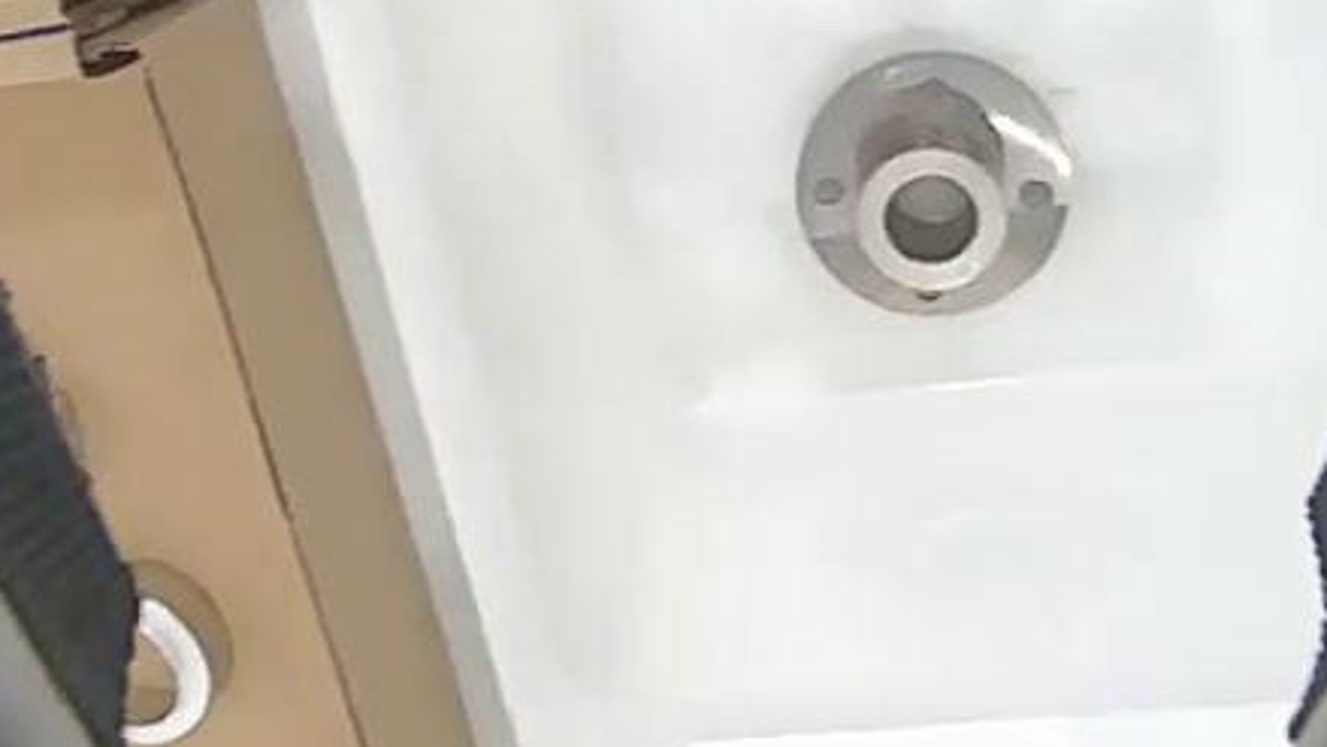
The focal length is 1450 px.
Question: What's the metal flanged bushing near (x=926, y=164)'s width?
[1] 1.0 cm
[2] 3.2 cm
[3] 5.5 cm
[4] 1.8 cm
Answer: 3

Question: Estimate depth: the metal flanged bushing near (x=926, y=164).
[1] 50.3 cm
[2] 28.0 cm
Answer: 2

